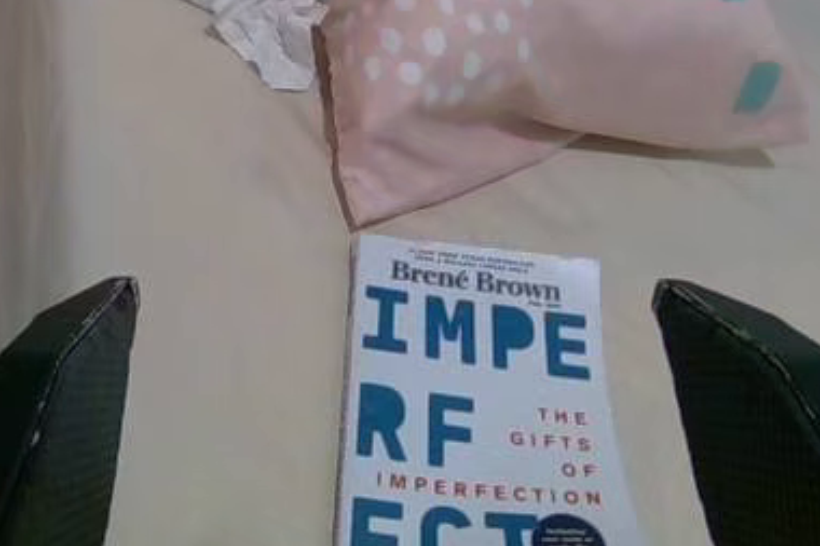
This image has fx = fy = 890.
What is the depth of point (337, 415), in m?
0.475
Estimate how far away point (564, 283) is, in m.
0.537
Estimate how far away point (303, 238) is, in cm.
52.9
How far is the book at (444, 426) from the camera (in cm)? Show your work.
Real size ≈ 15.0 cm
Edge pixels: (344, 419), (617, 439)
Size in the image = √((617 − 344)² + (439 − 419)²) = 274 px
Distance from the camera = focal length × real size ÷ size in the image = 890 × 15.0 ÷ 274 = 48.7 cm
